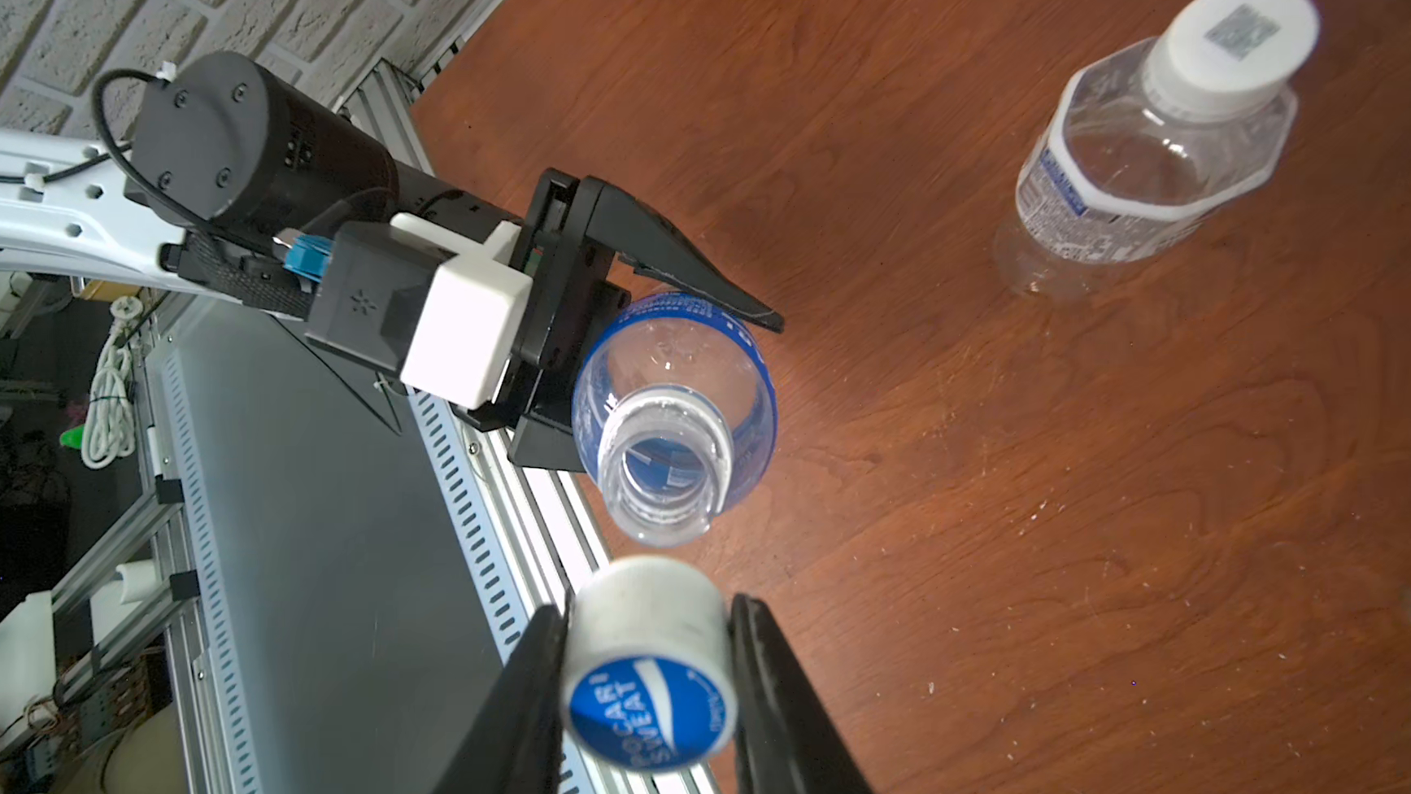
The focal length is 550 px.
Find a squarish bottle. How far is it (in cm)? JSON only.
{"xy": [1165, 136], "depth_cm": 16.8}
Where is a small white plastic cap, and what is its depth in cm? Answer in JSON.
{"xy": [1225, 58], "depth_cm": 14.5}
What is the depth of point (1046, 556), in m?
0.32
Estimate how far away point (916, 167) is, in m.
0.37
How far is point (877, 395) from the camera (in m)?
0.36
